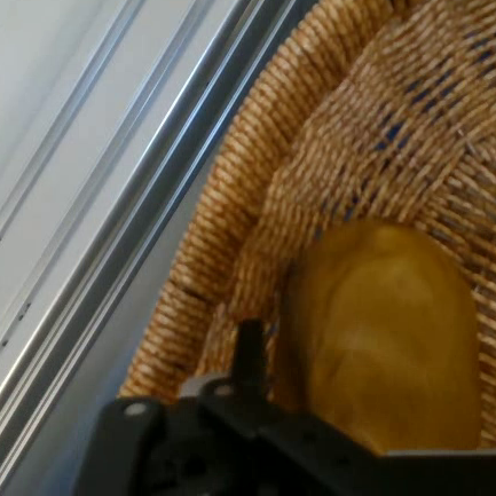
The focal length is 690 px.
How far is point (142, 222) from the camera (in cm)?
30.5
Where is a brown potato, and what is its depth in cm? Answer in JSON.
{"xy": [377, 340], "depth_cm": 17.6}
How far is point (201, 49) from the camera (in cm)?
30.0
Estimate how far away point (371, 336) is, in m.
0.18
